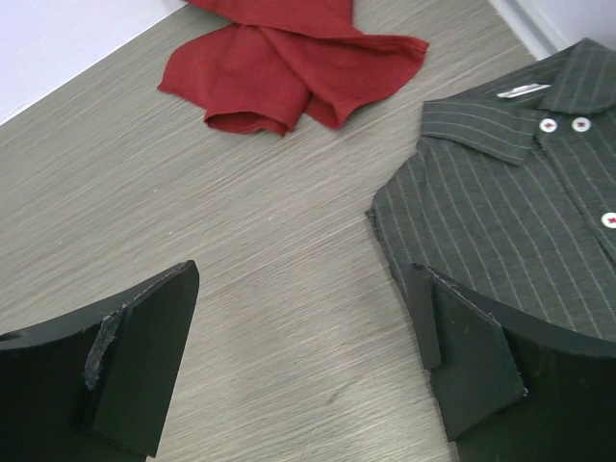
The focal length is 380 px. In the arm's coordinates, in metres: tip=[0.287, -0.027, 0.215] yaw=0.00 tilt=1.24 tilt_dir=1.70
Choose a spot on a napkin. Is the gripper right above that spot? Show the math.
Napkin: pixel (332, 72)
Spot straight below the gripper: (385, 323)
Error right in the image ≈ -0.034 m
Error up in the image ≈ 0.257 m
Image right, in the arm's axes = (cos(yaw), sin(yaw)) = (cos(0.00), sin(0.00)) = (1.000, 0.000)
Image up, in the arm's axes = (-sin(yaw), cos(yaw)) = (0.000, 1.000)
Move = error right · image right + error up · image up = -0.034 · (1.000, 0.000) + 0.257 · (0.000, 1.000) = (-0.034, 0.257) m
Goal = tip + move = (0.287, -0.027) + (-0.034, 0.257) = (0.253, 0.230) m
Distance to move = √((-0.034)² + 0.257²) = 0.259 m
Lined up (within 0.02 m)? 0.259 ≥ 0.02, so no
